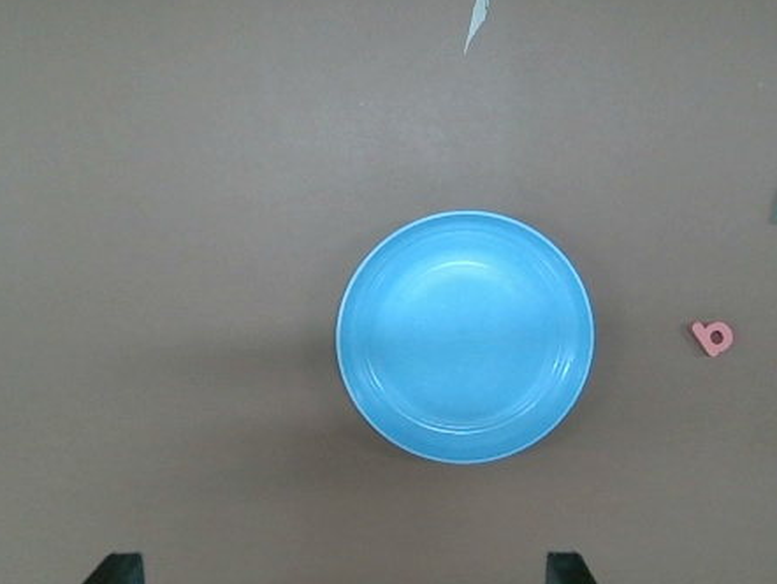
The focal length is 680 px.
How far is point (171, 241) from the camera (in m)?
0.54
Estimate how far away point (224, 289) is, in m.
0.55
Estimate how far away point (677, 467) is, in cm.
56.4
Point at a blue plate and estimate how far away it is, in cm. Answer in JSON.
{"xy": [464, 319], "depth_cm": 54.2}
